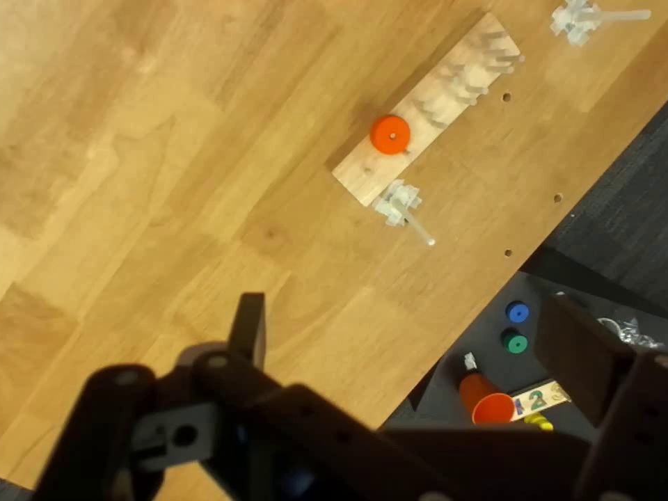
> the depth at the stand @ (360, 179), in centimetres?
Approximately 52.7 centimetres.
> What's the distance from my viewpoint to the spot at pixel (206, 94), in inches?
That's 18.8 inches.
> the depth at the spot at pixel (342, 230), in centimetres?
The spot at pixel (342, 230) sits about 55.1 centimetres away.
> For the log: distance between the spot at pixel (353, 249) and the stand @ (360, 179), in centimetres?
It comes to 7.9 centimetres.
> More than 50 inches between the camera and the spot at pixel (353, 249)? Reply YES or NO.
NO.
